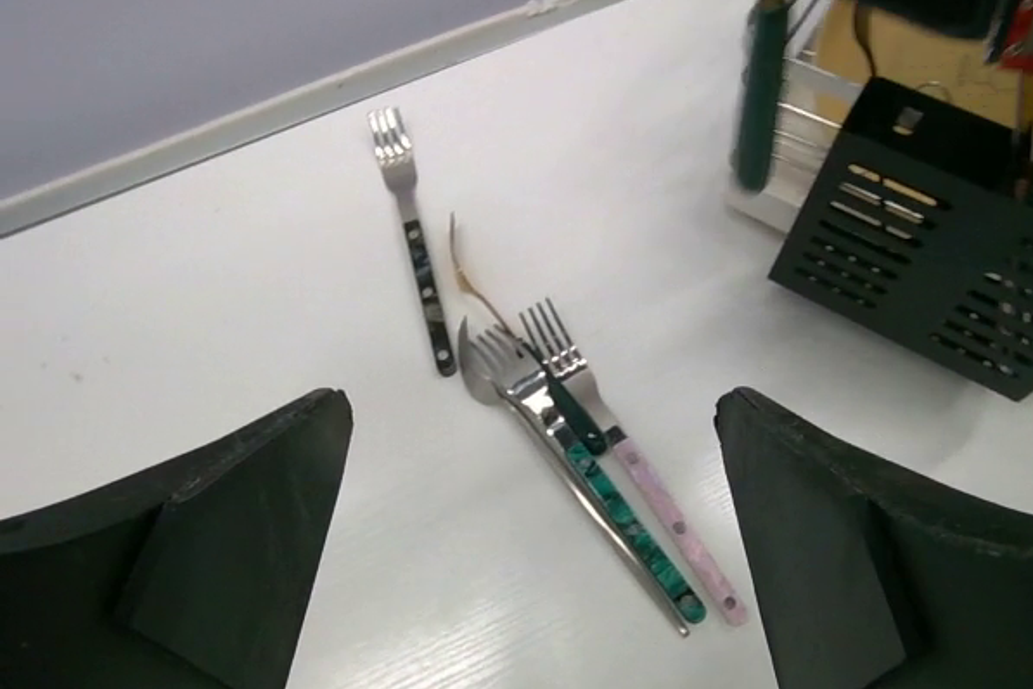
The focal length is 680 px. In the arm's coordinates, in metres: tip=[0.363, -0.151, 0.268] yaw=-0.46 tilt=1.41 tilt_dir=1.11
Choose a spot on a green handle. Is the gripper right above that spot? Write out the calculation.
Green handle: at (644, 544)
Where the gripper would land: (566, 585)
Gap right in the image ≈ 0.044 m
Gap up in the image ≈ 0.020 m
Image right, in the arm's axes = (cos(yaw), sin(yaw)) = (cos(-0.46), sin(-0.46)) = (0.896, -0.444)
Image up, in the arm's axes = (-sin(yaw), cos(yaw)) = (0.444, 0.896)
Move = gap right × image right + gap up × image up = 0.044 × (0.896, -0.444) + 0.020 × (0.444, 0.896) = (0.048, -0.002) m
Goal = tip + move = (0.363, -0.151) + (0.048, -0.002) = (0.411, -0.153) m
Distance to move = √(0.048² + (-0.002)²) = 0.048 m
Lined up (within 0.02 m)? 0.048 ≥ 0.02, so no
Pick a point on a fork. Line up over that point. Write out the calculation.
Fork: at (547, 333)
Where the gripper would land: (566, 585)
Gap right in the image ≈ -0.009 m
Gap up in the image ≈ 0.152 m
Image right, in the arm's axes = (cos(yaw), sin(yaw)) = (cos(-0.46), sin(-0.46)) = (0.896, -0.444)
Image up, in the arm's axes = (-sin(yaw), cos(yaw)) = (0.444, 0.896)
Move = gap right × image right + gap up × image up = -0.009 × (0.896, -0.444) + 0.152 × (0.444, 0.896) = (0.059, 0.140) m
Goal = tip + move = (0.363, -0.151) + (0.059, 0.140) = (0.422, -0.011) m
Distance to move = √(0.059² + 0.140²) = 0.152 m
Already lined up (within 0.02 m)? 0.152 ≥ 0.02, so no
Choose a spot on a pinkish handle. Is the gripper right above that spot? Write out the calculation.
Pinkish handle: at (644, 478)
Where the gripper would land: (566, 585)
Gap right in the image ≈ 0.046 m
Gap up in the image ≈ 0.056 m
Image right, in the arm's axes = (cos(yaw), sin(yaw)) = (cos(-0.46), sin(-0.46)) = (0.896, -0.444)
Image up, in the arm's axes = (-sin(yaw), cos(yaw)) = (0.444, 0.896)
Move = gap right × image right + gap up × image up = 0.046 × (0.896, -0.444) + 0.056 × (0.444, 0.896) = (0.066, 0.030) m
Goal = tip + move = (0.363, -0.151) + (0.066, 0.030) = (0.429, -0.121) m
Distance to move = √(0.066² + 0.030²) = 0.072 m
Lined up (within 0.02 m)? 0.072 ≥ 0.02, so no
